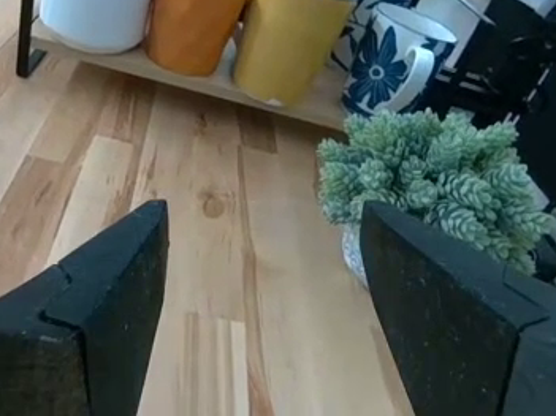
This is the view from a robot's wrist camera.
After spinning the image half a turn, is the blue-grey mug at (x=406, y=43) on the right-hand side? No.
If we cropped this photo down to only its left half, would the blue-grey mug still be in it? No.
